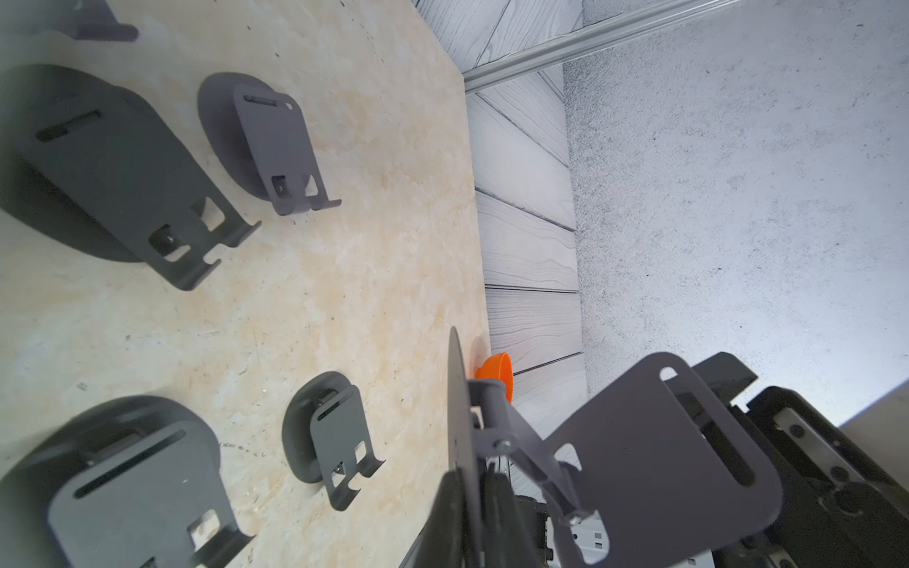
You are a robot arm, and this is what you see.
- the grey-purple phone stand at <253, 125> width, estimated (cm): 7
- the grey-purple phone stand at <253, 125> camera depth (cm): 22
